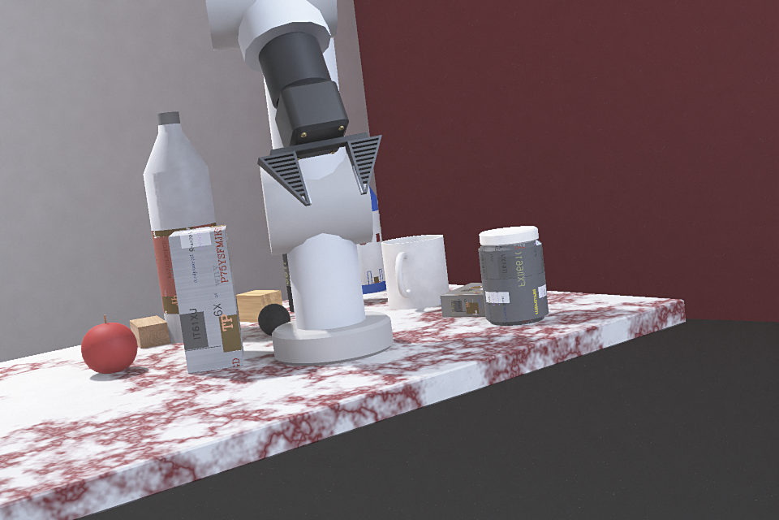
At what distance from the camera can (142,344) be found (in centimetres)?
130.6

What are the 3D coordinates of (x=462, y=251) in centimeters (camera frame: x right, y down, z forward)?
(41.9, -4.9, 551.6)

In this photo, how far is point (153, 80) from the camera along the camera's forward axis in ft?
15.675

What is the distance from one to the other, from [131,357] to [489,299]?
435 mm

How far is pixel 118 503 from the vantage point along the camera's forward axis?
772mm

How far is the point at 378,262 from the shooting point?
1567 mm

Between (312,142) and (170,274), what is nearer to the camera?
(312,142)

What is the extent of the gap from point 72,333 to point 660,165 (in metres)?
2.866

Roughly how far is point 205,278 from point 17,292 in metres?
3.480

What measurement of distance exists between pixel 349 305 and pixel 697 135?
12.162 feet

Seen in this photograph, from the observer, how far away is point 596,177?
4844 mm

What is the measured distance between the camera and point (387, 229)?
589.7 cm

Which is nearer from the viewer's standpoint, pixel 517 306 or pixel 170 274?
pixel 517 306

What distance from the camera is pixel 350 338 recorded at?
1.065 metres

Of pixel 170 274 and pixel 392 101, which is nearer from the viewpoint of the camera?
pixel 170 274

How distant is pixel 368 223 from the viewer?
42.46 inches

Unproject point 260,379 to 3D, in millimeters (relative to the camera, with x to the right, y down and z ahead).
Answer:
(-137, 128, 1032)
